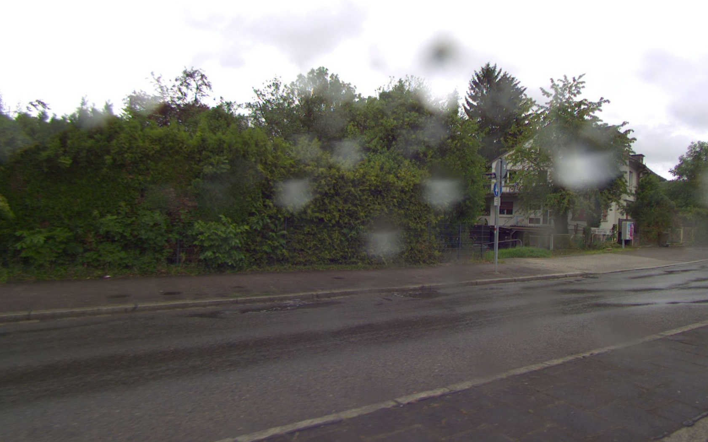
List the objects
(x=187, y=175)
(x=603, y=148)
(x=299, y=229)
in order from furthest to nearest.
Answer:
1. (x=603, y=148)
2. (x=299, y=229)
3. (x=187, y=175)

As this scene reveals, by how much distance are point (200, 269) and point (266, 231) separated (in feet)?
5.97

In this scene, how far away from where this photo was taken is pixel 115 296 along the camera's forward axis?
9056 millimetres

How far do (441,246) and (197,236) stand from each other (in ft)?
30.0

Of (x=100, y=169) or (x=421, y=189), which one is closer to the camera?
(x=100, y=169)

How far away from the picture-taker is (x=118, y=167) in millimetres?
8873

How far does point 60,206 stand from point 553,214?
95.1 feet

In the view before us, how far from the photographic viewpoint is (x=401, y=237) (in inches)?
498

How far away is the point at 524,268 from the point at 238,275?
8242mm

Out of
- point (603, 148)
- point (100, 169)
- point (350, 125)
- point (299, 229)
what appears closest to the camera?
point (100, 169)

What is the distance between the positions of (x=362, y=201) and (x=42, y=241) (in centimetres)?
721

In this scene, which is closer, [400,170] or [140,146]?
[140,146]

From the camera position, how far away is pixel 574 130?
26.2 metres

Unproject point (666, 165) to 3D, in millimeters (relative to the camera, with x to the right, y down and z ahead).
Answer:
(27712, -4715, 35499)

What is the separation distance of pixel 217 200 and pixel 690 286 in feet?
38.2

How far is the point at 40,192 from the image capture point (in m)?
8.41

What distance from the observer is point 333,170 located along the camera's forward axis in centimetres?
1126

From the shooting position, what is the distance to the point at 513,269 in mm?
12158

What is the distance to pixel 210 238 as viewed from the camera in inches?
386

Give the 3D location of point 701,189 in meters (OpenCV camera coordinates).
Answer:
(28.84, -2.51, 33.11)

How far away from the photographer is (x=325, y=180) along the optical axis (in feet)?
37.0

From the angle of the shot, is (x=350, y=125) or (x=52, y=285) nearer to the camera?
(x=52, y=285)

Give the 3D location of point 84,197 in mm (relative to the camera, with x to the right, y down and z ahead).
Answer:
(-5448, -457, 8700)
